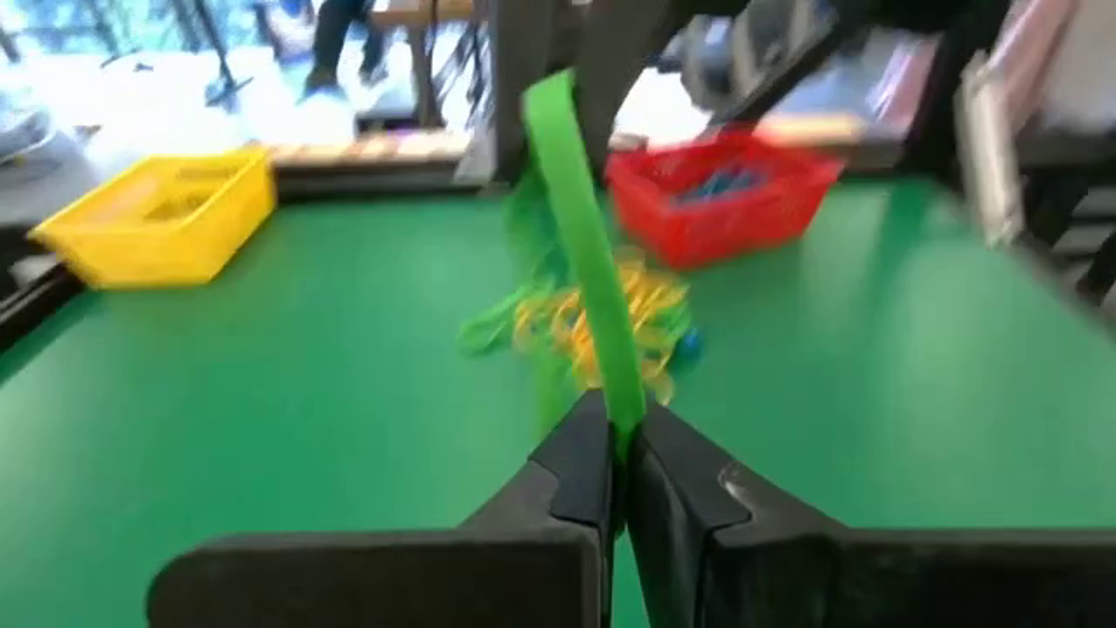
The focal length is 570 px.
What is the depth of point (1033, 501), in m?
0.26
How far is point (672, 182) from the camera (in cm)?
49.3
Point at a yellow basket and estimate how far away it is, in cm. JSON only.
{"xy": [152, 232], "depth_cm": 39.9}
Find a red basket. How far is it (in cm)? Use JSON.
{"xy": [700, 232], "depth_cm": 40.3}
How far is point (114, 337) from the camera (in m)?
0.39
